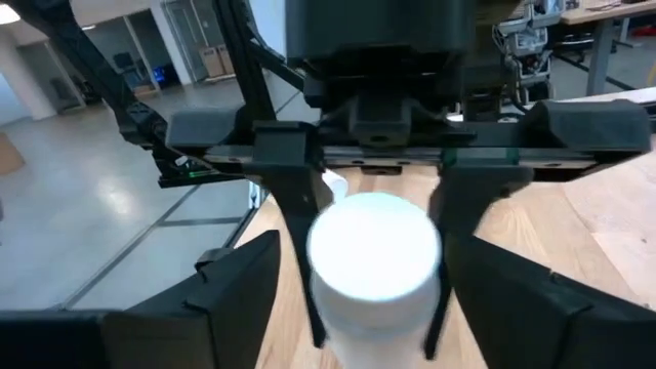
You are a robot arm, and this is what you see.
Euclidean distance to the bottle located at (x=374, y=246) from fingertips (inches):
0.6
